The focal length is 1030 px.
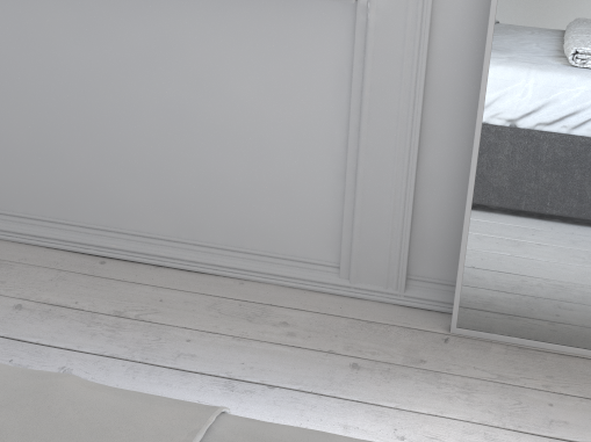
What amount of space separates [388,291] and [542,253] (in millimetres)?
435

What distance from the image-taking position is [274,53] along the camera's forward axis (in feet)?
8.16

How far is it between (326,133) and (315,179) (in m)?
0.13

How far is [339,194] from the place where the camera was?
2.59m

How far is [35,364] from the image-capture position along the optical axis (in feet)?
7.62

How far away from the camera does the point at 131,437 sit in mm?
1181

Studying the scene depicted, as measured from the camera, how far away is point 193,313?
2.55 meters

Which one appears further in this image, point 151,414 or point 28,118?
point 28,118

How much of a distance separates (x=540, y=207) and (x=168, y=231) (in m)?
1.00

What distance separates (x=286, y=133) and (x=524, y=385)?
0.84 meters

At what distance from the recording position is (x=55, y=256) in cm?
280

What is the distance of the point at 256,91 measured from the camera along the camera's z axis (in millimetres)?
2540

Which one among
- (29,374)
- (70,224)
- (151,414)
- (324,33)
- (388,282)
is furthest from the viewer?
(70,224)

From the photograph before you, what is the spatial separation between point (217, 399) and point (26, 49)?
1.07m

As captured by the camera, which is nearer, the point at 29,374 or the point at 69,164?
the point at 29,374

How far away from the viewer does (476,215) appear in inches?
94.3

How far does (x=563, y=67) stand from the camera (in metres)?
2.23

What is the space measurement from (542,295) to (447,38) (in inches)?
25.3

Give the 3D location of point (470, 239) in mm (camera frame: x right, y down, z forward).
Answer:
(415, 44, 2417)

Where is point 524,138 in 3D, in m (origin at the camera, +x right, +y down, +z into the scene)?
(0.52, -0.19, 2.30)

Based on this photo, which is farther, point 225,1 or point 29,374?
point 225,1

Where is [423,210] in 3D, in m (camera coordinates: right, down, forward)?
(0.32, -0.03, 2.55)

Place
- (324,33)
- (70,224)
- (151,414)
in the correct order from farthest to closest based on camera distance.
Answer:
(70,224)
(324,33)
(151,414)
